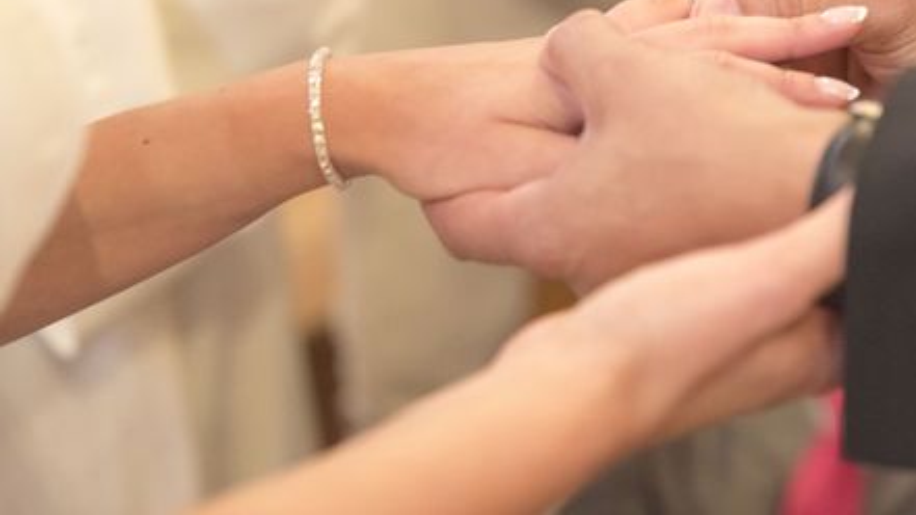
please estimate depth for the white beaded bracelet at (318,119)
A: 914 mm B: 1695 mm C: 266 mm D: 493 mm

A

